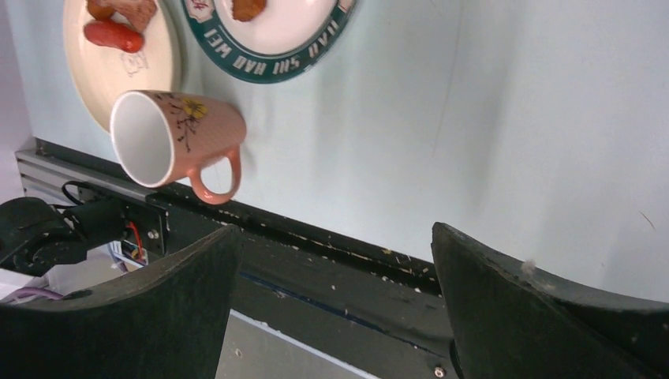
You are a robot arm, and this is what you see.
1. If the photo is rotated 90 degrees clockwise, which ends up farther right: the red sausage or the mug?
The red sausage
2. To drag the mug toward the middle of the image, which side of it do you hold, right or left?
Right
